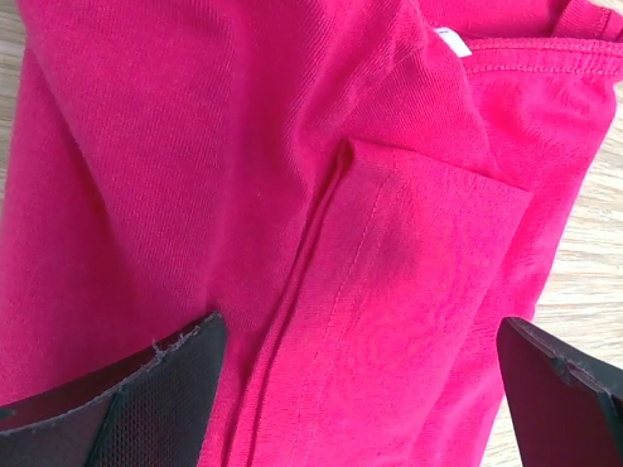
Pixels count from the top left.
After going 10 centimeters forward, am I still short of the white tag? No.
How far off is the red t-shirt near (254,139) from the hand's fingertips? 6.1 centimeters.
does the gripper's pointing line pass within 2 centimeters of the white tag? No.
